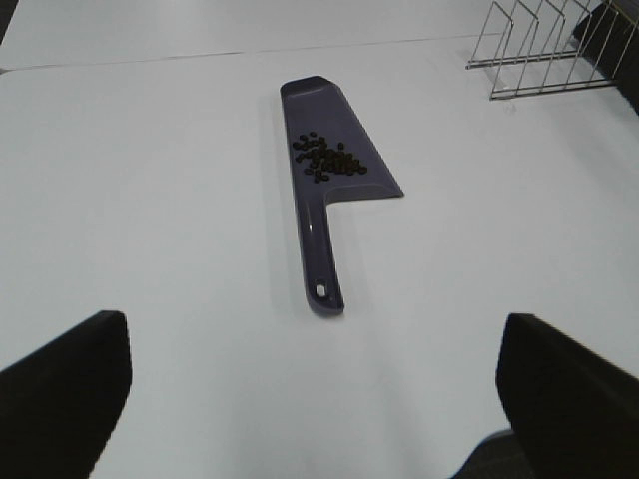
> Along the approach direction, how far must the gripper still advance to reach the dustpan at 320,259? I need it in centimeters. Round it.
30 cm
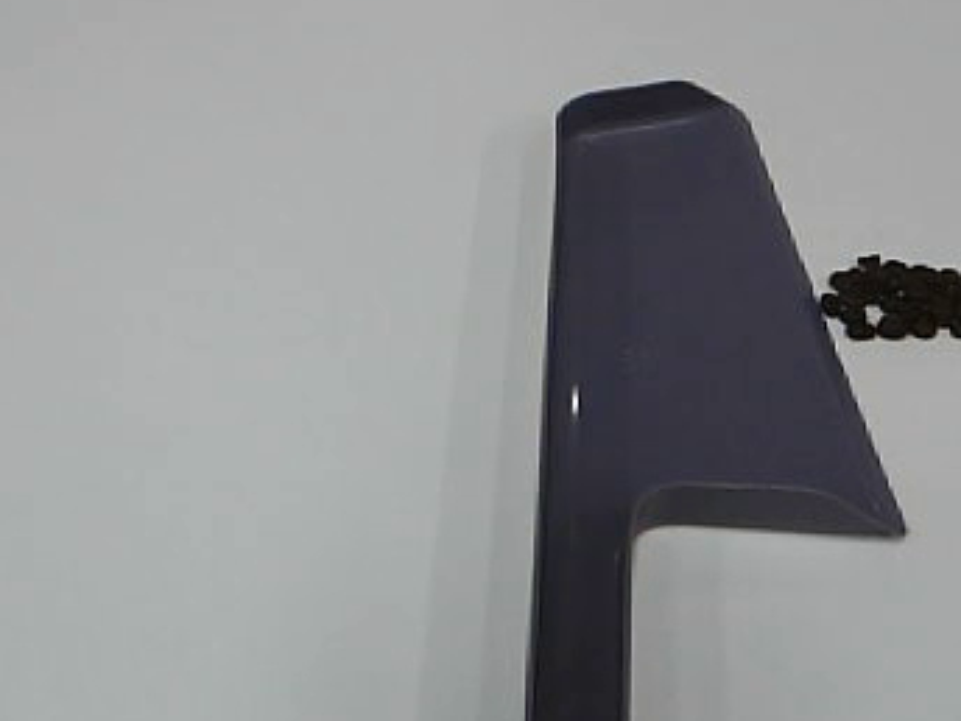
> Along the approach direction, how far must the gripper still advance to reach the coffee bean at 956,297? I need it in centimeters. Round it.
37 cm
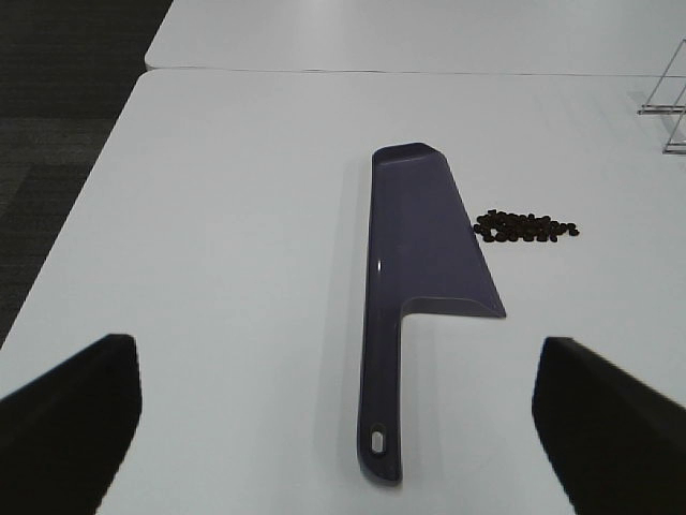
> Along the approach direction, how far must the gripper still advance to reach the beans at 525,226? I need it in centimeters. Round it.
37 cm
